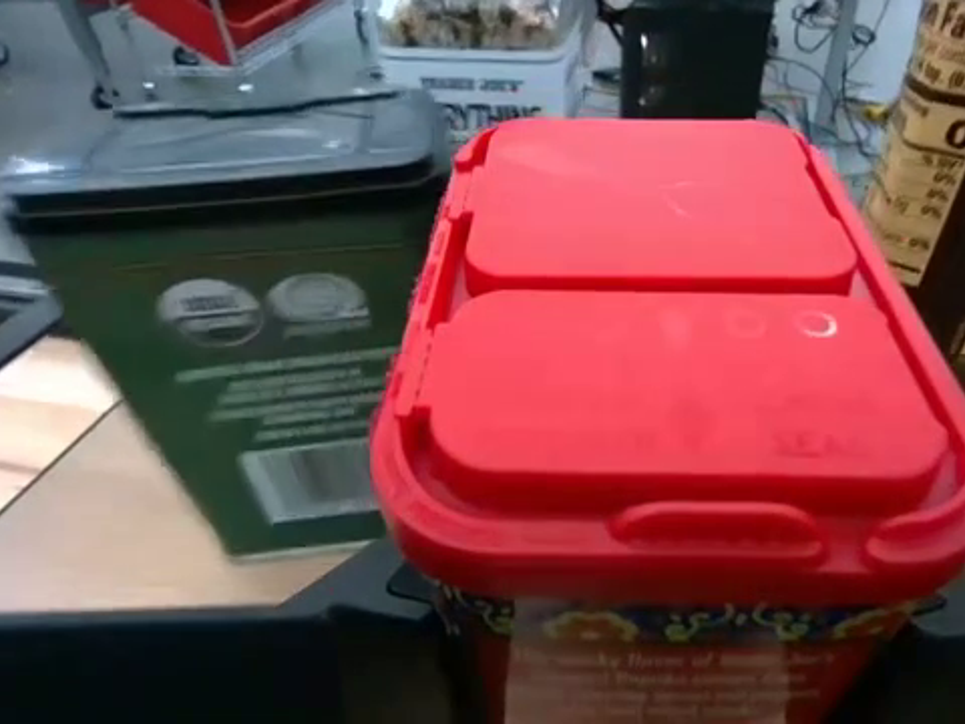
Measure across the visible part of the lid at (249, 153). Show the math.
Physical span ≈ 5.9 cm
Endpoints: (2, 180), (445, 132)
Span in pixels = √((445 - 2)² + (180 - 132)²) = 446 px
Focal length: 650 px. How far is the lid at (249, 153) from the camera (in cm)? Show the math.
Depth = focal length · physical span / span in pixels = 650 · 5.9 / 446 = 8.6 cm
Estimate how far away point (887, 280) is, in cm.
6.5
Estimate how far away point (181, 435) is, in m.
0.11
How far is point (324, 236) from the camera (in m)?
0.09
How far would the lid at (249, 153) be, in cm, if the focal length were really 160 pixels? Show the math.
Depth = focal length · physical span / span in pixels = 160 · 5.9 / 446 = 2.1 cm
